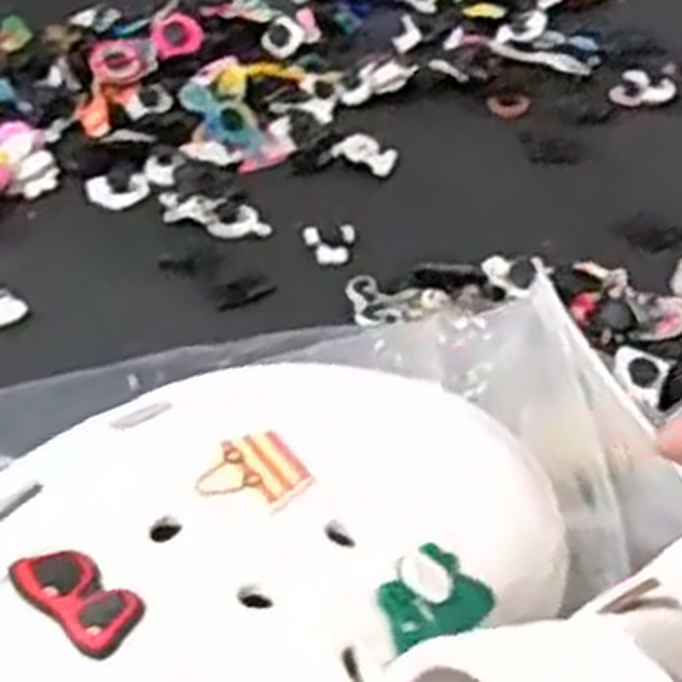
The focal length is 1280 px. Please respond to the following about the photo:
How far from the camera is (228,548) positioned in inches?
10.63

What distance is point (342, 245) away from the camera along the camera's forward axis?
0.543 meters

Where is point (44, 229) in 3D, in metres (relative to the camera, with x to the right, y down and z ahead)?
(-0.125, -0.047, 0.550)

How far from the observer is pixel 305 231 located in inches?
21.71

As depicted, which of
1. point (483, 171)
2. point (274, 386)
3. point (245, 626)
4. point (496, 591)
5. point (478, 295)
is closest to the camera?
point (245, 626)

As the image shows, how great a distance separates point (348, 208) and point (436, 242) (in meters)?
0.045

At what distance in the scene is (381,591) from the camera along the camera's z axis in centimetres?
26.3

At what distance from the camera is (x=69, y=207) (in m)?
0.565

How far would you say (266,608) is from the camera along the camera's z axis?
25.9cm

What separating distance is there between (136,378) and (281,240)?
0.183 meters

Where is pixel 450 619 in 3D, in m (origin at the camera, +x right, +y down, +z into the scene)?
(0.023, 0.057, 0.267)

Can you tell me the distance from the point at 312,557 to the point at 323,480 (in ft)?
0.072

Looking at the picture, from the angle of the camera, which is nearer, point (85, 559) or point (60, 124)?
point (85, 559)

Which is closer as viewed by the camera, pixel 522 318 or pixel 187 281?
pixel 522 318

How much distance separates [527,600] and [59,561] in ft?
0.331

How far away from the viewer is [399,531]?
280 mm

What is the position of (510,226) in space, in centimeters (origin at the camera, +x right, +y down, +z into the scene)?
(7.6, -5.1, 56.7)

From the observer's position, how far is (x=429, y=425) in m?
0.308

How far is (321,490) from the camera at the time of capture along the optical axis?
11.19 inches

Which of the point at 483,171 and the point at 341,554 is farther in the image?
the point at 483,171

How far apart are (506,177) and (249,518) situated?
363mm

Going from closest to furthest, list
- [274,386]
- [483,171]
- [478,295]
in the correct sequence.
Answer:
[274,386] < [478,295] < [483,171]

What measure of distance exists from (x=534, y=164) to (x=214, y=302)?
194 millimetres
